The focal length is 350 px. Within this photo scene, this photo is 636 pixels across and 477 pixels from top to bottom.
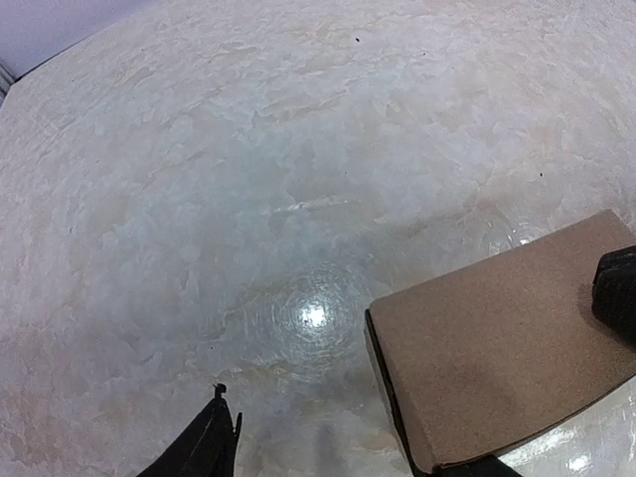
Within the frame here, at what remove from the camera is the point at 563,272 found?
0.087m

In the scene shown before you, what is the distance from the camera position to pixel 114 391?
0.677 feet

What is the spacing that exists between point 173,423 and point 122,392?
0.153 ft

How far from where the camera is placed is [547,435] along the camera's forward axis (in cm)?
16.0

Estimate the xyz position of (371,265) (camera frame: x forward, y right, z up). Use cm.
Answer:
(21.9, 3.3, -1.7)

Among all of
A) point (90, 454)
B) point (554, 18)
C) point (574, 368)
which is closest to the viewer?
point (574, 368)

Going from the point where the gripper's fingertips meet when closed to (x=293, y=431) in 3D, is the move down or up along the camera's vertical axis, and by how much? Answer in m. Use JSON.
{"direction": "down", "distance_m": 0.063}

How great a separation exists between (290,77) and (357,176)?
12.4 cm

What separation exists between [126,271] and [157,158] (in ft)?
0.336

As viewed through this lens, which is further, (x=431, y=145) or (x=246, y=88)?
(x=246, y=88)

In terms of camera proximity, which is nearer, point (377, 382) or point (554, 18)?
point (377, 382)

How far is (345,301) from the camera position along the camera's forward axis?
0.212m

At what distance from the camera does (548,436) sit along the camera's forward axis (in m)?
0.159

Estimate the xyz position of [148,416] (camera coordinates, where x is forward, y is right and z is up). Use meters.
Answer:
(0.197, -0.115, -0.120)

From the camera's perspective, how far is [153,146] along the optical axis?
0.284 metres

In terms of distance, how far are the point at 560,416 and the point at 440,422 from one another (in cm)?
3.0

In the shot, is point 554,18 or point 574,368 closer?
point 574,368

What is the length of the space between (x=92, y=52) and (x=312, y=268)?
0.466 meters

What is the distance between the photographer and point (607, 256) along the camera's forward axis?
0.070 m

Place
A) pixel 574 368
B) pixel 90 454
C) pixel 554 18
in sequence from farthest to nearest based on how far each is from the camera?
pixel 554 18 > pixel 90 454 > pixel 574 368

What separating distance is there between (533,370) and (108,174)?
337mm

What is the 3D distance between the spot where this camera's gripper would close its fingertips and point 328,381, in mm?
106

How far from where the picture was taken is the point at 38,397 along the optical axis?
0.209m

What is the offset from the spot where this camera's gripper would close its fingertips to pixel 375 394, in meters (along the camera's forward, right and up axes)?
(0.095, 0.031, -0.039)

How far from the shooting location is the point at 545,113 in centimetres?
24.7

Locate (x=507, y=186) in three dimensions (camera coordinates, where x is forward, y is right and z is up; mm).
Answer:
(227, 136, 38)

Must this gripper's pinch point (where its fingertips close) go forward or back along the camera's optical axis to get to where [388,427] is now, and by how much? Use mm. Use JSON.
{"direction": "forward", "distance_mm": 86}
